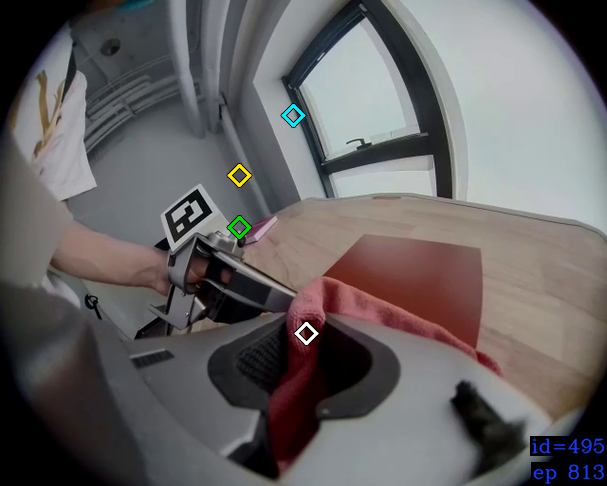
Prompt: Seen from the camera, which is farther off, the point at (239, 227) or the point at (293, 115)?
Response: point at (239, 227)

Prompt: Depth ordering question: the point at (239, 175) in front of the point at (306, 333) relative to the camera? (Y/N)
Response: N

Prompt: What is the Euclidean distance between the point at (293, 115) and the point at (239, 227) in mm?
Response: 1584

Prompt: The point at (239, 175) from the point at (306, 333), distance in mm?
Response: 2195

